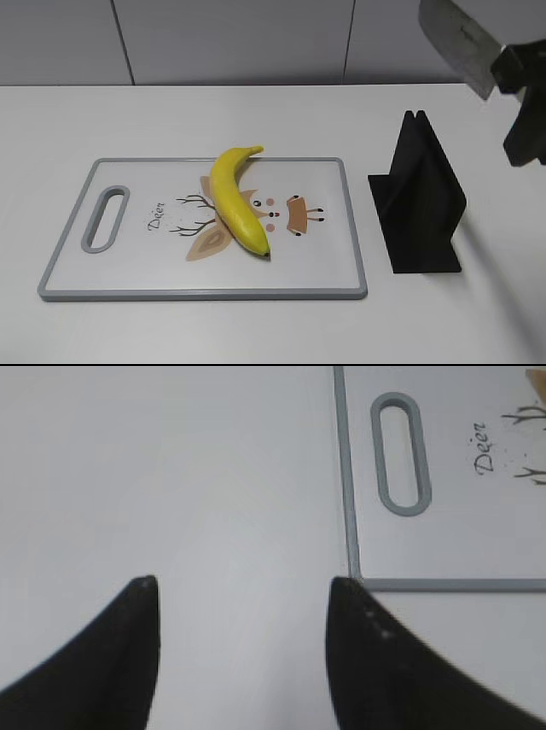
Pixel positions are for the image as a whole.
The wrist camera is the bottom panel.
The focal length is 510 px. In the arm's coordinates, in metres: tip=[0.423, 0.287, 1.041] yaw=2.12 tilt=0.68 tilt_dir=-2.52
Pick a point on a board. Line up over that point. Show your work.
Board: pixel (347, 474)
Spot straight below the gripper: (256, 641)
Gap right in the image: about 0.075 m
Gap up in the image: about 0.131 m
Image right, in the arm's axes = (cos(yaw), sin(yaw)) = (cos(2.12), sin(2.12)) = (-0.522, 0.853)
Image up, in the arm's axes = (-sin(yaw), cos(yaw)) = (-0.853, -0.522)
Move = gap right * image right + gap up * image up = 0.075 * (-0.522, 0.853) + 0.131 * (-0.853, -0.522) = (-0.151, -0.004) m
New position = tip + move = (0.423, 0.287) + (-0.151, -0.004) = (0.272, 0.283) m
Distance to move = sqrt((-0.151)^2 + (-0.004)^2) = 0.151 m
Already lined up (within 0.02 m)? 0.151 >= 0.02, so no
